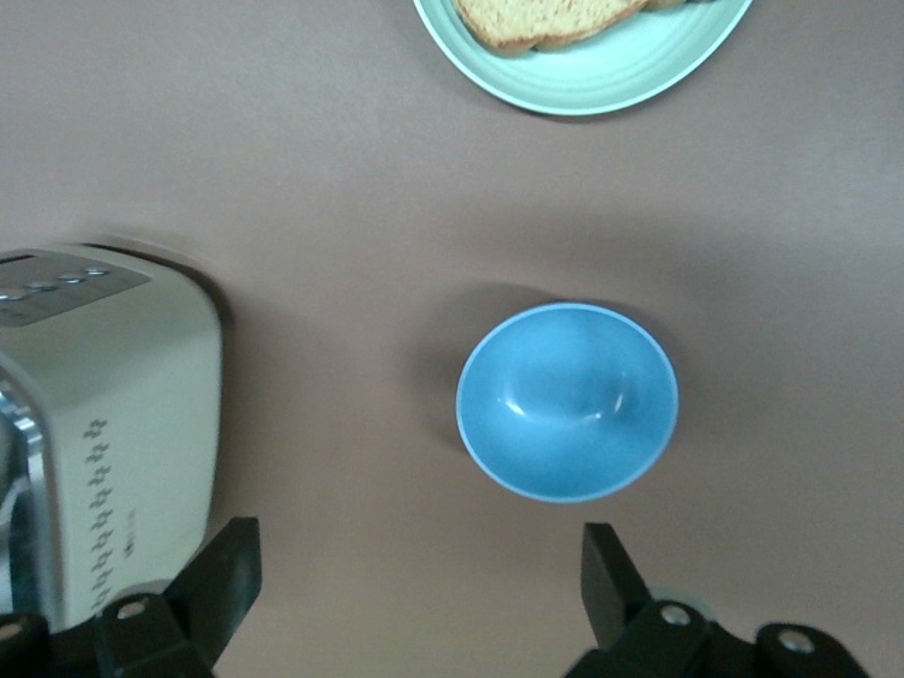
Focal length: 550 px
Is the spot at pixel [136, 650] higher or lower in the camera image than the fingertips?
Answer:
lower
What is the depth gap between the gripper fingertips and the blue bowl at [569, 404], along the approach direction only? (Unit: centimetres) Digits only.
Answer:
22.7
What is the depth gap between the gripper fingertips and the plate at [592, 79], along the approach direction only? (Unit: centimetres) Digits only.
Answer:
17.4
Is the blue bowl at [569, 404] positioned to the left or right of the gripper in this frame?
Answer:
right
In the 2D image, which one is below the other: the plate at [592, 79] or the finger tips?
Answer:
the finger tips
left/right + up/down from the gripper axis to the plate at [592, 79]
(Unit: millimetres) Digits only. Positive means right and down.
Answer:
(+90, -204)
